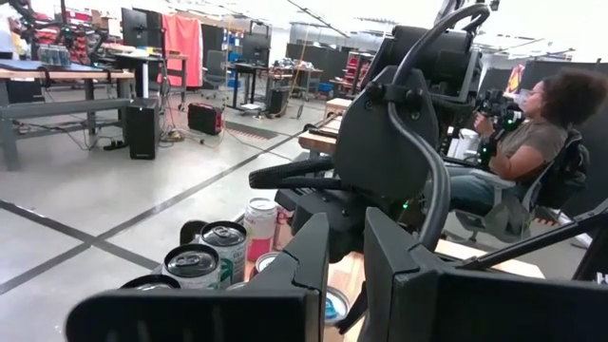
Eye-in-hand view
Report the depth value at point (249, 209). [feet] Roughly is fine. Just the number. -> 2
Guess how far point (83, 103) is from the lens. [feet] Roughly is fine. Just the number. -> 10
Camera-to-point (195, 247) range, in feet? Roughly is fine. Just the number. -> 1
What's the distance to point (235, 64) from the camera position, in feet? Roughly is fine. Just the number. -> 17
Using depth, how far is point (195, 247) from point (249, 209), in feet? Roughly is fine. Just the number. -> 1
